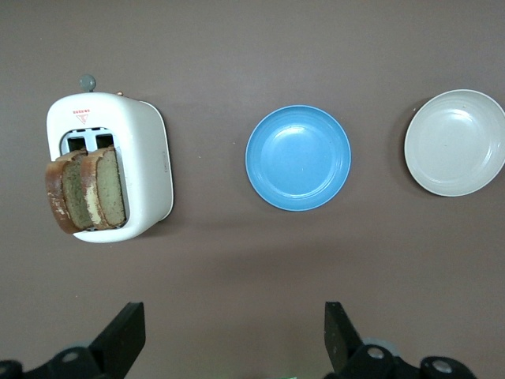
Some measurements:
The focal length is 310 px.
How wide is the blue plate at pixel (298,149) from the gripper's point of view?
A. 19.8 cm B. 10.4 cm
A. 19.8 cm

